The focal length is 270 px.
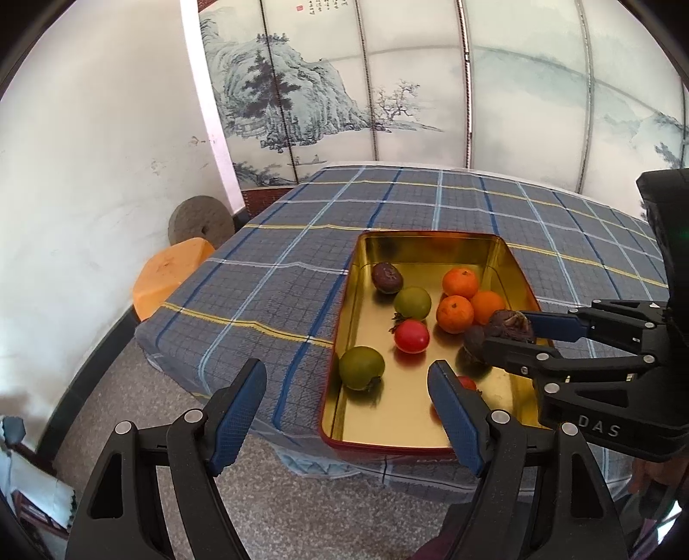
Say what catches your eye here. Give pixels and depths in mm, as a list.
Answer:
- round millstone (200, 220): 1405 mm
- dark brown wrinkled fruit (510, 323): 142 mm
- red tomato (412, 337): 218 mm
- orange stool (172, 276): 692 mm
- painted screen (345, 86): 977 mm
- speckled floor (129, 388): 915 mm

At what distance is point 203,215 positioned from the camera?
1.418 meters

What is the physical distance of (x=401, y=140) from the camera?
3.361 ft

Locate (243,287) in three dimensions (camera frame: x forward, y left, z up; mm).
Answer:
(337, 137, 6)

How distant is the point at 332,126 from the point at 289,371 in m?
1.288

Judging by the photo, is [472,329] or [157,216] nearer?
[472,329]

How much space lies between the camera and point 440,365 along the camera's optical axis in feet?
0.342

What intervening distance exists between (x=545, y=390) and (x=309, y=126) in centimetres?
145.1

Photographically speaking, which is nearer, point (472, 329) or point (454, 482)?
point (454, 482)

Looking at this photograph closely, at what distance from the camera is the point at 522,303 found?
0.218 m

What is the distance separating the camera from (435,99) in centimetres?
78.7

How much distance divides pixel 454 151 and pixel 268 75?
103.9 centimetres

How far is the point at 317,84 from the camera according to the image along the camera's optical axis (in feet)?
3.290

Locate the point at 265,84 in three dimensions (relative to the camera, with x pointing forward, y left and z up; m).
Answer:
(1.053, 0.434, 1.113)

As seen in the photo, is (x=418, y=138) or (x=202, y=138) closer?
(x=418, y=138)

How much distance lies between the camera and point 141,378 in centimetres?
95.7

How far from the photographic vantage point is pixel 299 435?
20.0 cm

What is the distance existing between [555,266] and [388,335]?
27.3cm
